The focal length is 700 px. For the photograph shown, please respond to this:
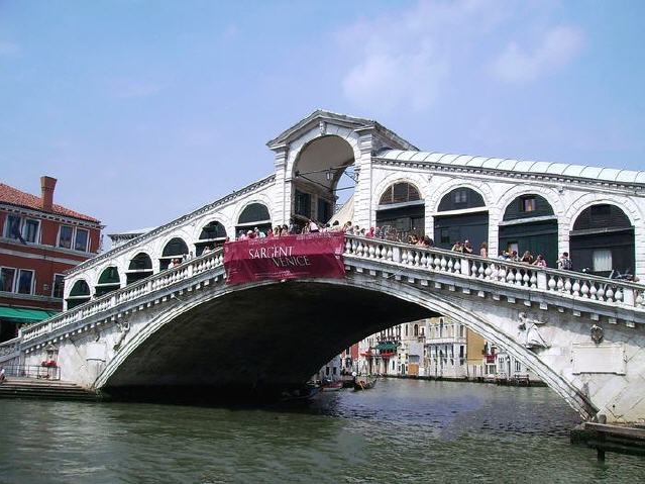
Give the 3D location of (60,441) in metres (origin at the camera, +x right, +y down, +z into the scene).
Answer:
(-6.50, 4.93, 17.37)

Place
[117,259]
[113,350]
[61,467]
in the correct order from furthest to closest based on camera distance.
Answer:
[117,259] > [113,350] > [61,467]

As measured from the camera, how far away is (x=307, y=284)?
24.8 m

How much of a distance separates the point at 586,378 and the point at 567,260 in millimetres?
3745

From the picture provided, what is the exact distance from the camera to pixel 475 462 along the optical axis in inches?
651

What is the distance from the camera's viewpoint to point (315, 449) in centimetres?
1828

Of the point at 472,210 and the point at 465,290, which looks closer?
the point at 465,290

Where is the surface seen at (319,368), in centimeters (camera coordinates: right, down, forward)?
(-18, 732, 4066)

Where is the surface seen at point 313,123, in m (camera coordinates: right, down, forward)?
(-0.36, -4.64, 27.53)

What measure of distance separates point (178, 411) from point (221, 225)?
8.16 m

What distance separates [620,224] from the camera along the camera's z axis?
21.0 meters

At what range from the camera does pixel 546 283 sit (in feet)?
62.6

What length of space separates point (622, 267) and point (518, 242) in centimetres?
343

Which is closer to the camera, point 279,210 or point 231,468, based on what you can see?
point 231,468

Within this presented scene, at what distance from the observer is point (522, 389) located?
66.3m

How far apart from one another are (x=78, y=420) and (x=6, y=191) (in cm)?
2006

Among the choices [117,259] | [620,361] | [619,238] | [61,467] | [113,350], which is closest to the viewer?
[61,467]

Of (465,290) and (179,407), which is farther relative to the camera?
(179,407)

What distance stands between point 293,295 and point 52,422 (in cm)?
1002

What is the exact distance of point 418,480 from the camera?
14.3 meters

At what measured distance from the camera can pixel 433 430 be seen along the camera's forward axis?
23.6 m

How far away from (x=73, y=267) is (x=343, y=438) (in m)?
23.3

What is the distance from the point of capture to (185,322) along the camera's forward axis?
27449 millimetres
